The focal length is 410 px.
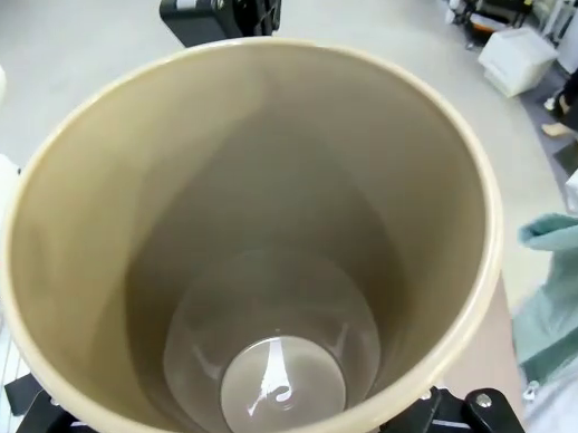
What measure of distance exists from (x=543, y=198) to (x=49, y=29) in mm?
3263

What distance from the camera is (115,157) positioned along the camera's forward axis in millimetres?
110

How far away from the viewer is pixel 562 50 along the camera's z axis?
2.140 metres

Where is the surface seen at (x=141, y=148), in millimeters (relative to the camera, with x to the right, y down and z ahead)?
(-44, -20, 116)

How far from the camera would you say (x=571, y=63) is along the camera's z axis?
210.5cm

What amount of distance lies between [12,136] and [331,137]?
7.569ft

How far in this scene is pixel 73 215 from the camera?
10.0 centimetres

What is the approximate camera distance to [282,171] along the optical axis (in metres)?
0.135

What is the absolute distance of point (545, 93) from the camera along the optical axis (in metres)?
2.089

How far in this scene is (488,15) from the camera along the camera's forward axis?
88.96 inches

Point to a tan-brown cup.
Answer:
(251, 252)

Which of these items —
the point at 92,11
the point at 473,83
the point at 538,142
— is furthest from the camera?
the point at 92,11

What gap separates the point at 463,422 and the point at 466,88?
2310 millimetres

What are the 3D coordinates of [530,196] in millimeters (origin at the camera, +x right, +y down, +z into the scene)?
(1138, -91, 1675)

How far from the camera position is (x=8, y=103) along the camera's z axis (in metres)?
1.956

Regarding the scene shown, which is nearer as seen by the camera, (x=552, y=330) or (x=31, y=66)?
(x=552, y=330)

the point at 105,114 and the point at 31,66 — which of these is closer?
the point at 105,114

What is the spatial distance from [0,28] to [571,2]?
14.129 ft
